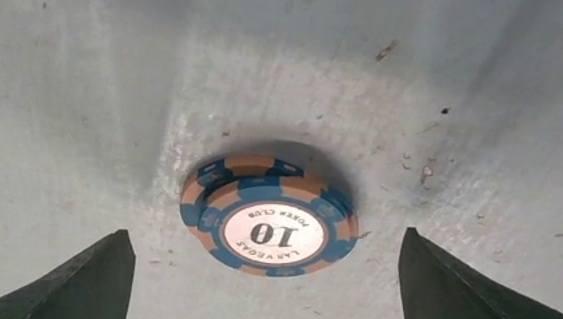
What's the extra depth of point column 231, row 262 beyond point column 460, row 10?
50 millimeters
Can you measure point column 311, row 192 to point column 251, row 54?
40 millimeters
Say the depth of point column 311, row 192.
144 millimeters
Work out how far point column 503, row 126 is from point column 460, row 10.
34 millimeters
I want the depth gap: how far behind point column 511, row 30 is point column 247, row 200?
30 millimeters
Report the depth value at point column 251, row 54.
121 millimeters
